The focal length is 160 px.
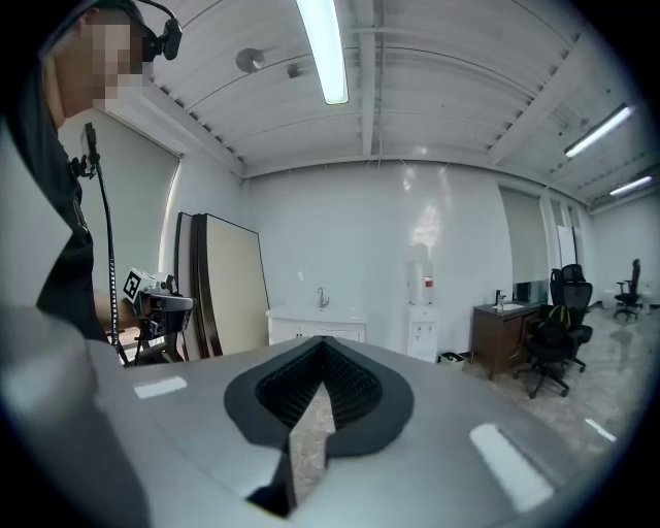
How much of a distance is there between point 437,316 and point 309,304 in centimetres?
146.9

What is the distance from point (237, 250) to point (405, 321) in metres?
2.215

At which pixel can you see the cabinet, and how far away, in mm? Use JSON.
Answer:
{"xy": [300, 325], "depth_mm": 1485}

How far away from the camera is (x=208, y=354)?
1182mm

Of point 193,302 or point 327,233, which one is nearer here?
point 193,302

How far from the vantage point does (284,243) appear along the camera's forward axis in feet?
6.954

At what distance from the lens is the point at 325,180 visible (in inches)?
81.92

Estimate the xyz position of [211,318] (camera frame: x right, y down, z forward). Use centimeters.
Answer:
(-103.7, 54.2, 119.7)

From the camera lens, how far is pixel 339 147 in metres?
1.886

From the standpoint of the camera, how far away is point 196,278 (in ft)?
4.191

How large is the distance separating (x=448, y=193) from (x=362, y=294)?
1827 millimetres

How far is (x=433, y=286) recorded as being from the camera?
168.1 centimetres

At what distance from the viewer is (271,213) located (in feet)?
7.234

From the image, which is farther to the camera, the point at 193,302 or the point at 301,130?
the point at 301,130

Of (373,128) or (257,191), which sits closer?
(373,128)

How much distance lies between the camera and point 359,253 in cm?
190.3

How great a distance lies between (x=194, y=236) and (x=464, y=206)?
333.1cm

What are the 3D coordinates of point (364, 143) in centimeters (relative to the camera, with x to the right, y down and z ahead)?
(47.6, -138.2, 158.2)
